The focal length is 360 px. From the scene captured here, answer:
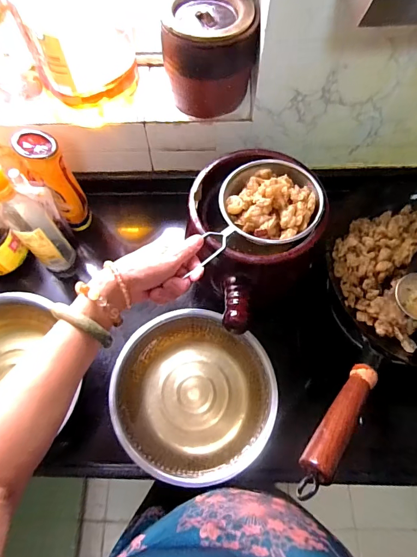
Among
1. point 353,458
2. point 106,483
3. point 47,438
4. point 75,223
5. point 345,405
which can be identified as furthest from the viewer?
point 106,483

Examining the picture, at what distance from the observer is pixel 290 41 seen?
49.2cm

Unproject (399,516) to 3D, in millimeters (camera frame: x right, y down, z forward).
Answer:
(678, 845, 1351)

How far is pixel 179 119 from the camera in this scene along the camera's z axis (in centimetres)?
61.9

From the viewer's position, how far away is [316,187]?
0.508m

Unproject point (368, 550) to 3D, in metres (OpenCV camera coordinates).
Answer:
(0.553, 0.944, 1.320)

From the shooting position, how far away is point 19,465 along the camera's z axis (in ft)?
1.057

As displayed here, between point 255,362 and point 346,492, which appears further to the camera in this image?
point 346,492

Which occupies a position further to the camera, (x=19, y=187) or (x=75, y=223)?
(x=75, y=223)

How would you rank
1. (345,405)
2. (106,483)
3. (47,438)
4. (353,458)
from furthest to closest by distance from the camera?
(106,483) > (353,458) > (345,405) > (47,438)

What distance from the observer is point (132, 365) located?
1.859ft

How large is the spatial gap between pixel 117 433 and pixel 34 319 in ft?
0.787

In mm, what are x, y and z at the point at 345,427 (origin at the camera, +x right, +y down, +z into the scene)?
(144, 157, 395)

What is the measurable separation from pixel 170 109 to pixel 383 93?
0.353 meters

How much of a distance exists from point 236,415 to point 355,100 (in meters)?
0.544

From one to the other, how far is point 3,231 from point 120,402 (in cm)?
36.6

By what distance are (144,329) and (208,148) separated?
1.173ft

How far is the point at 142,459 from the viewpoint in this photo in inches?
19.71

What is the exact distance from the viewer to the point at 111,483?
4.459 ft

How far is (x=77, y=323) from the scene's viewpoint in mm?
365

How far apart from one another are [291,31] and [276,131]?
179 millimetres

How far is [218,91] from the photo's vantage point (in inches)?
23.48
